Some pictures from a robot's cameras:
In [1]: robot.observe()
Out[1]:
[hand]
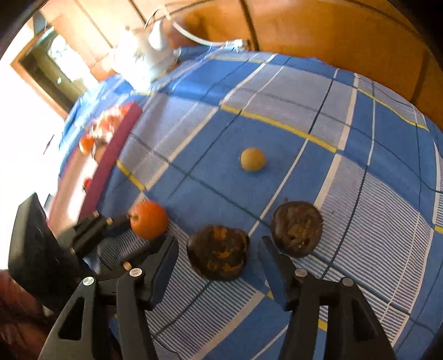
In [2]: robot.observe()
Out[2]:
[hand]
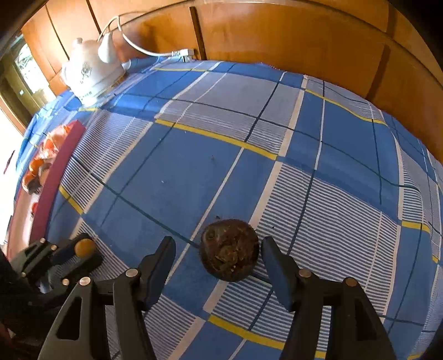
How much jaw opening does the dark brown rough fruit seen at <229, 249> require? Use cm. approx. 4.3 cm
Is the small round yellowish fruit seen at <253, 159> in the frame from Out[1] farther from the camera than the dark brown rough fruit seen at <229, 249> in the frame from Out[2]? yep
